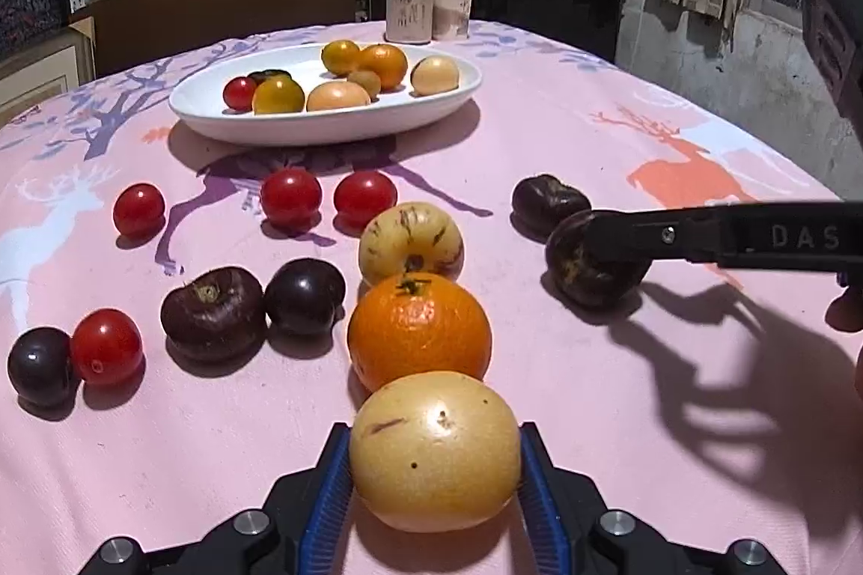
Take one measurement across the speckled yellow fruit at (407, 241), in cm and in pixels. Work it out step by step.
Actual size ≈ 3.9 cm
Edge pixels: (359, 247), (461, 235)
Size in pixels = sqrt((461 - 359)^2 + (247 - 235)^2) = 103 px
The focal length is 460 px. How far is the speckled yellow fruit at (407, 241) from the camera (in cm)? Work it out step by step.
Depth = focal length * actual size / size in pixels = 460 * 3.9 / 103 = 17.4 cm
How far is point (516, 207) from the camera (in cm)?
22.9
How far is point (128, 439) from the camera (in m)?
0.13
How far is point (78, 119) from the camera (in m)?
0.37
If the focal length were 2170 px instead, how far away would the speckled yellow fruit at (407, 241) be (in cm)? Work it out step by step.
Depth = focal length * actual size / size in pixels = 2170 * 3.9 / 103 = 82.2 cm
